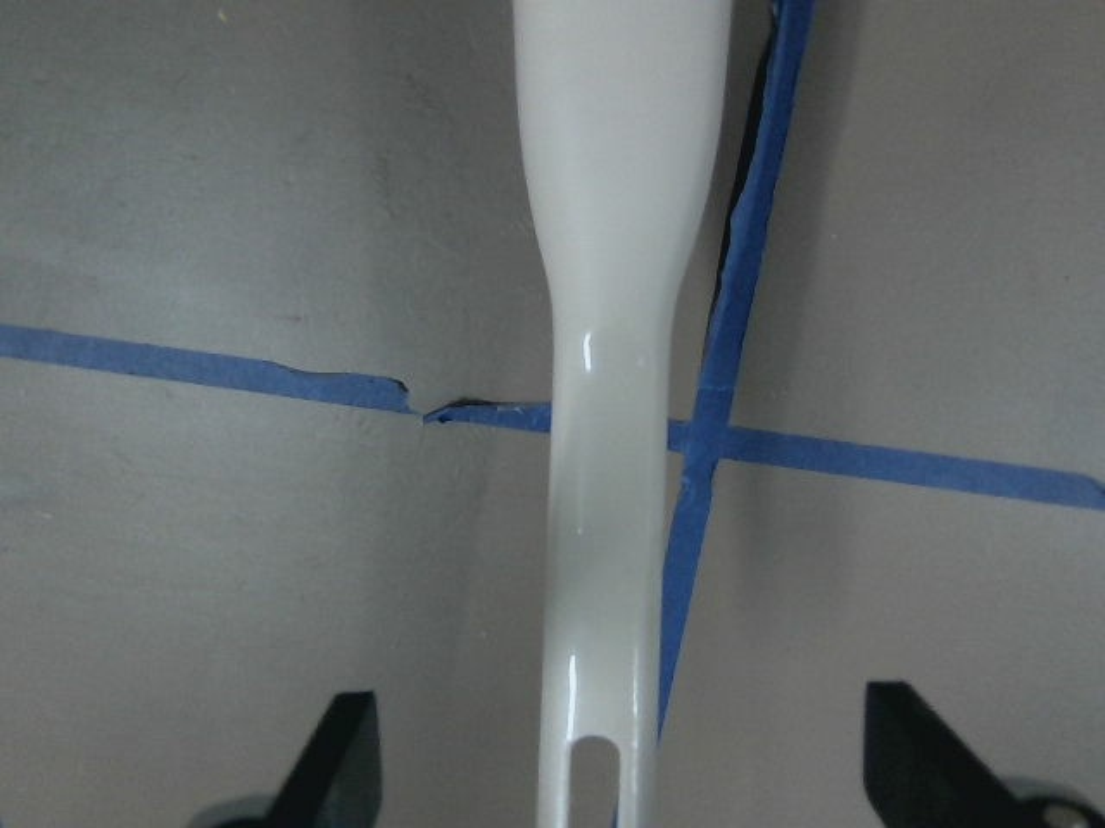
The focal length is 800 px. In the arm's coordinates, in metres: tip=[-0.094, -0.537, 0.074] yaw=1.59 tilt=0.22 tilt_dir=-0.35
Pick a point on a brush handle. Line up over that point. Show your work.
Brush handle: at (618, 76)
Spot straight below the gripper: (615, 705)
Gap right in the image ≈ 0.001 m
Gap up in the image ≈ 0.117 m
Image right, in the arm's axes = (cos(yaw), sin(yaw)) = (cos(1.59), sin(1.59)) = (-0.019, 1.000)
Image up, in the arm's axes = (-sin(yaw), cos(yaw)) = (-1.000, -0.019)
Move = gap right · image right + gap up · image up = 0.001 · (-0.019, 1.000) + 0.117 · (-1.000, -0.019) = (-0.117, -0.001) m
Target = tip + move = (-0.094, -0.537) + (-0.117, -0.001) = (-0.211, -0.538) m
Distance to move = √((-0.117)² + (-0.001)²) = 0.117 m
Lined up before the move (within 0.02 m)? 0.117 ≥ 0.02, so no
